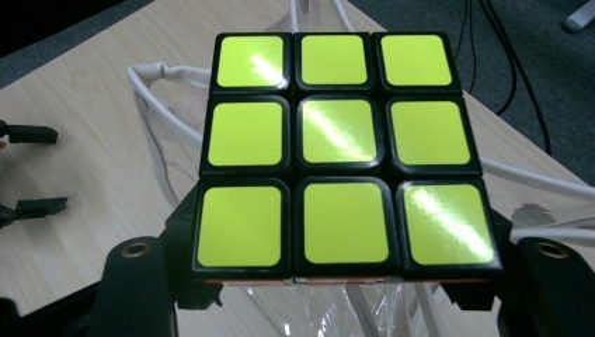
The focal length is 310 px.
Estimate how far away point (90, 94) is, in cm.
38.2
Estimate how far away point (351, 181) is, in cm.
7.0
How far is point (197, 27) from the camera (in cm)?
41.9
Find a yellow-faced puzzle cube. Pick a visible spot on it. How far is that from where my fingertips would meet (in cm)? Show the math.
Where the fingertips would meet: pixel (321, 186), depth ≈ 11.2 cm
Yellow-faced puzzle cube: pixel (336, 150), depth ≈ 7.4 cm
Forward = object depth - fingertip depth = 7.4 - 11.2 = -3.8 cm
Right of the fingertips ≈ 0.1 cm
Down from the fingertips ≈ -1.1 cm
Straight-line distance = √(forward² + right² + down²) = √((-3.8)² + 0.1² + (-1.1)²) = 4.0 cm
